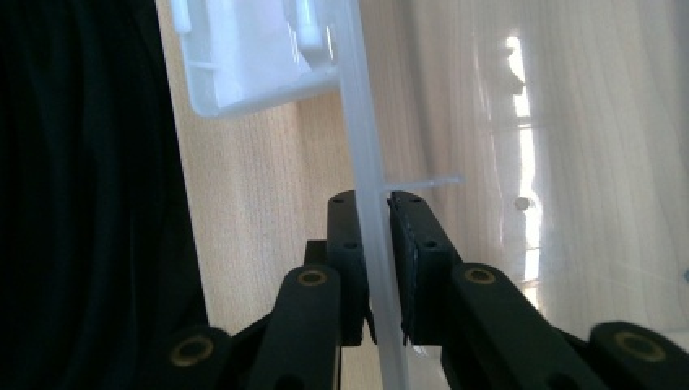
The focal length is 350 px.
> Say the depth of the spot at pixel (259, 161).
Roughly 0.169 metres.
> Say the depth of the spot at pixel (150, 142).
Roughly 0.183 metres.
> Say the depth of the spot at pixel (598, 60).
Roughly 0.160 metres.
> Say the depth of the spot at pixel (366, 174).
Roughly 0.062 metres.
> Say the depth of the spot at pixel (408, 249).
Roughly 0.077 metres.
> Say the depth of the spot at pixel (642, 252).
Roughly 0.167 metres.
